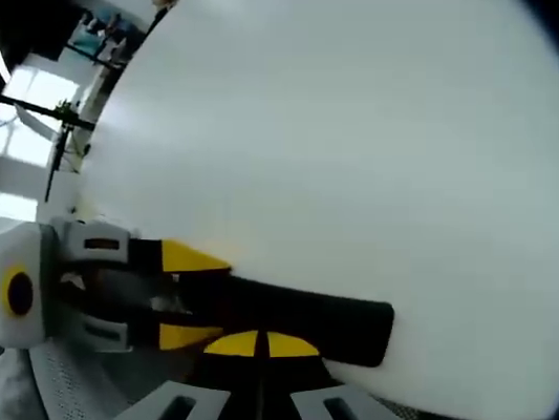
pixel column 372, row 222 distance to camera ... 12.2 centimetres
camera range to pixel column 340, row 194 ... 13.4 centimetres
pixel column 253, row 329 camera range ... 12.2 centimetres
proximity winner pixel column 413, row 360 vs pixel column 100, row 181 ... pixel column 413, row 360
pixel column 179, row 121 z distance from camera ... 23.1 centimetres
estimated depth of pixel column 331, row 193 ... 13.6 centimetres
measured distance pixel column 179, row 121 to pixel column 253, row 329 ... 23.4 centimetres
